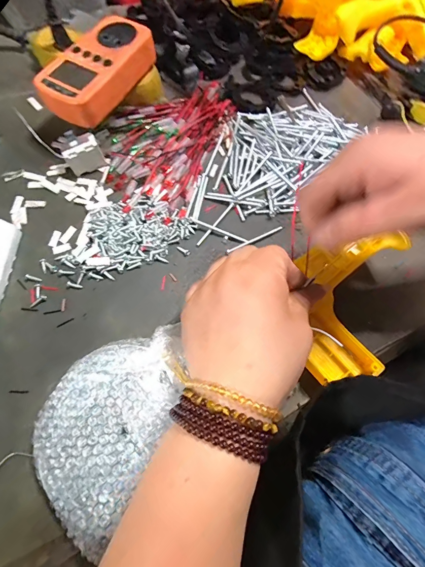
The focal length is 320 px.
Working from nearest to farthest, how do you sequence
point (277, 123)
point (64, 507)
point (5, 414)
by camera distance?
point (64, 507) → point (5, 414) → point (277, 123)

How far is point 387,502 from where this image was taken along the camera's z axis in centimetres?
15.4

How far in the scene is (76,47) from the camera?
328mm

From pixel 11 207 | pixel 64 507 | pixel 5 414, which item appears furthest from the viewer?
pixel 11 207

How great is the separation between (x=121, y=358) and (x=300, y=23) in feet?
1.77

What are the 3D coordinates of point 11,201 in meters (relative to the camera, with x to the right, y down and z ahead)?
(-0.205, -0.084, 0.326)

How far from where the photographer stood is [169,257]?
0.31 metres

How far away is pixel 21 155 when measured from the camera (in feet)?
1.16

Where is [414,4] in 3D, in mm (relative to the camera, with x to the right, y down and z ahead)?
(266, -368, 422)

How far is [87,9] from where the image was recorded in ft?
1.55

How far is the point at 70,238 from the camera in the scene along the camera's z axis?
312mm

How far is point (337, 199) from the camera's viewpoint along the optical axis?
7.49 inches

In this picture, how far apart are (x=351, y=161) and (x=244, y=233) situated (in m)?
0.15

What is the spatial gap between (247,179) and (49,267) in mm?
219

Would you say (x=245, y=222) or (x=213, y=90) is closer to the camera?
(x=245, y=222)

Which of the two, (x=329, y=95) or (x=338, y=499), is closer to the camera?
(x=338, y=499)

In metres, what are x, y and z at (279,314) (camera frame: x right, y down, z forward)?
(0.037, 0.017, 0.177)

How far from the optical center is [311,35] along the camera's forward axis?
0.43m

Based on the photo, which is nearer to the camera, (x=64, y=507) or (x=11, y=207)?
(x=64, y=507)

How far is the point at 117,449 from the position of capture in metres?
0.22

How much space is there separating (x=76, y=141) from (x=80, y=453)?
0.948ft

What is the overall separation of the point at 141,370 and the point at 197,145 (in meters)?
0.25

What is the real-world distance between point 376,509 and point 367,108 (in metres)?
0.45
